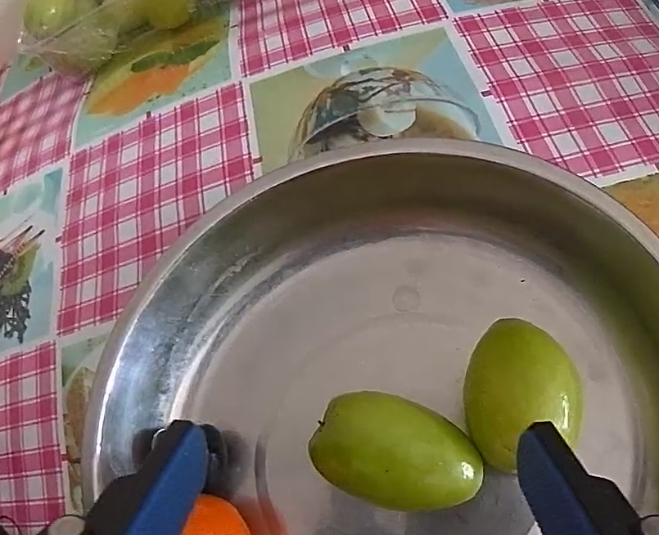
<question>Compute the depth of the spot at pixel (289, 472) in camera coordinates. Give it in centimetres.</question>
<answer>roughly 18.2 cm</answer>
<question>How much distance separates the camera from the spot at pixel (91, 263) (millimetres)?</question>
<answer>roughly 253 mm</answer>
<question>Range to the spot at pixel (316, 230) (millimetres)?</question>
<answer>roughly 209 mm</answer>
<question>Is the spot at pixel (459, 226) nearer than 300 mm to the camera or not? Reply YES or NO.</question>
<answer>YES</answer>
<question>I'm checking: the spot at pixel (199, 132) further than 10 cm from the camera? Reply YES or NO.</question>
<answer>YES</answer>
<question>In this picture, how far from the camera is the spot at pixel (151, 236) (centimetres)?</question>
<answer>roughly 24.7 cm</answer>
